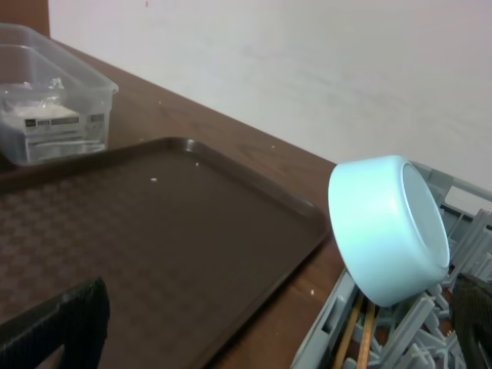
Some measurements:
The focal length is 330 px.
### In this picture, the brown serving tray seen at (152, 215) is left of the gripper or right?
left

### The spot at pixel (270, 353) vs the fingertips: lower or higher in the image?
lower

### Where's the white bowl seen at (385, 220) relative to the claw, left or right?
right

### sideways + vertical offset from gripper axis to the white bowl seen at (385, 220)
right by 66 mm; down by 39 mm

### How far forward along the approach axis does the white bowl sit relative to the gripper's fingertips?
112 mm

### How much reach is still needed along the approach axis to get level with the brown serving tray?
257 mm

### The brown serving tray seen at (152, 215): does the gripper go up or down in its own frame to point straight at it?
down

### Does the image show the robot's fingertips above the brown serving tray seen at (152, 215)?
no

